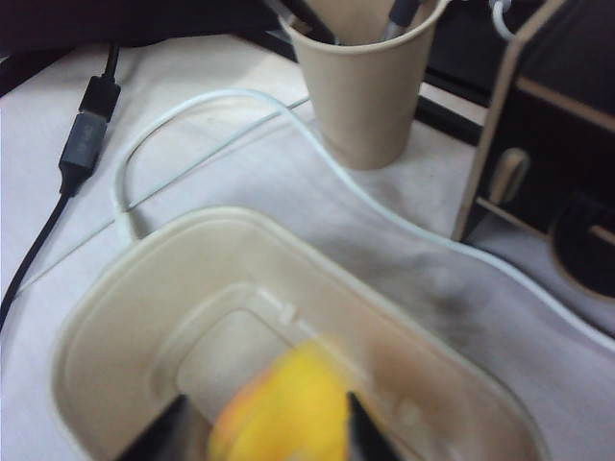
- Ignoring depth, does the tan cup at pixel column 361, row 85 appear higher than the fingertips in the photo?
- Yes.
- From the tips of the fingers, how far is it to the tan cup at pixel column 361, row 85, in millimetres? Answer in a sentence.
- The Euclidean distance from the gripper fingertips to the tan cup at pixel column 361, row 85 is 153 millimetres.
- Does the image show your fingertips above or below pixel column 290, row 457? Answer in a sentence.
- In the image, the fingertips are above pixel column 290, row 457.
